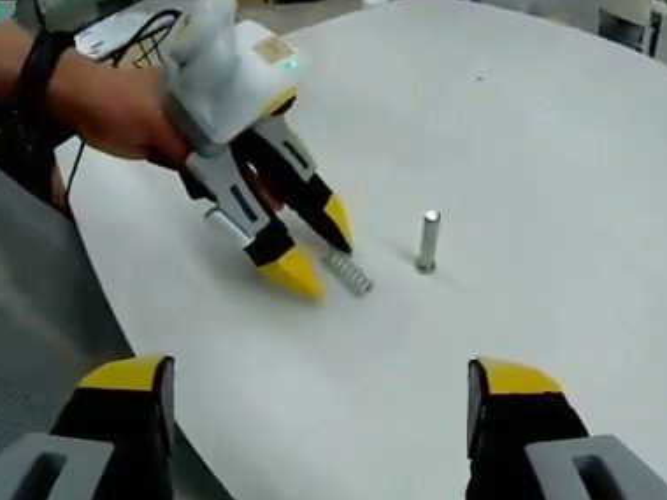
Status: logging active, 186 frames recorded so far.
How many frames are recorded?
So far, 186 frames have been recorded.
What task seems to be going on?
Someone seems to be using hand-held grippers to handle or assemble small metal parts.
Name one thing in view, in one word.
Table
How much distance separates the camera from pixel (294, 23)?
138.1 inches
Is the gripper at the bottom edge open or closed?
It's wide open.
